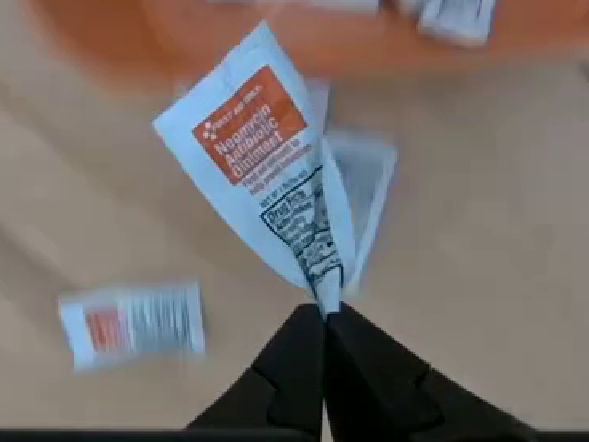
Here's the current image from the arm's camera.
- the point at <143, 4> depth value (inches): 8
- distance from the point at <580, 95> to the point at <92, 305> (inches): 9
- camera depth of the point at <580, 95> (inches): 8
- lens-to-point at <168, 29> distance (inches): 8
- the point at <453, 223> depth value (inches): 8
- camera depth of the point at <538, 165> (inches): 8
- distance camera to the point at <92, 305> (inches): 9
